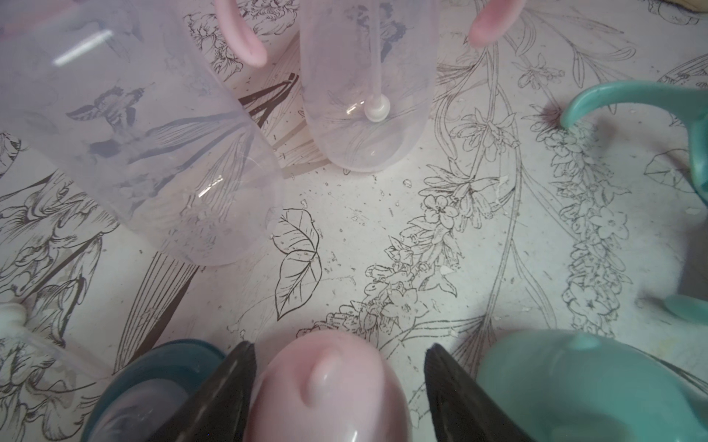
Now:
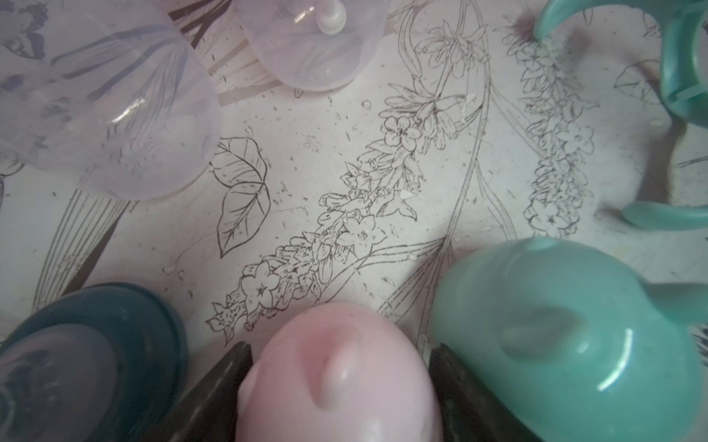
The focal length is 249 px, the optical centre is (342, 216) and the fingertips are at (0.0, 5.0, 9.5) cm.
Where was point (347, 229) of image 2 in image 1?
[391, 301]
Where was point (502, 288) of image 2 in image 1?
[548, 384]
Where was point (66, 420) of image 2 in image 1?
out of view
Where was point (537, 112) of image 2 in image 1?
[568, 196]
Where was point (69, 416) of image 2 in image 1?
out of view
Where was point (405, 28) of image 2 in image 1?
[440, 115]
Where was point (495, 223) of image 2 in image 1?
[533, 304]
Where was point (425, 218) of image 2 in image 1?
[465, 294]
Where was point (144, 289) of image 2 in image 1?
[214, 348]
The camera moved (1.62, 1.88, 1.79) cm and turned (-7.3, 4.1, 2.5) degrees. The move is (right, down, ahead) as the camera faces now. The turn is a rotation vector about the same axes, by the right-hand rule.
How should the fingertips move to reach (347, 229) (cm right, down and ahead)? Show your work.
In image 1: (391, 301)
Lens distortion: small, but non-square pixels can throw off triangulation
Depth ≈ 12.7 cm
Right of the camera = (x − centre x) × depth ÷ focal length = (347 − 342) × 12.7 ÷ 249 = 0.3 cm
Down from the camera = (y − centre y) × depth ÷ focal length = (229 − 216) × 12.7 ÷ 249 = 0.7 cm
From the fingertips = (right, down, depth) − fingertips = (0.3, 0.7, 12.7) − (0.0, 5.0, 9.5) = (0.3, -4.3, 3.2) cm
Would closing now pinch that exact spot? no
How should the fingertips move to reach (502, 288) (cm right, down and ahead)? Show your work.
In image 1: (548, 384)
Lens distortion: small, but non-square pixels can throw off triangulation
Depth ≈ 8.1 cm
Right of the camera ≈ 5.3 cm
Down from the camera ≈ 2.2 cm
From the fingertips = (right, down, depth) − fingertips = (5.3, 2.2, 8.1) − (0.0, 5.0, 9.5) = (5.3, -2.8, -1.4) cm
Would closing now pinch that exact spot? no
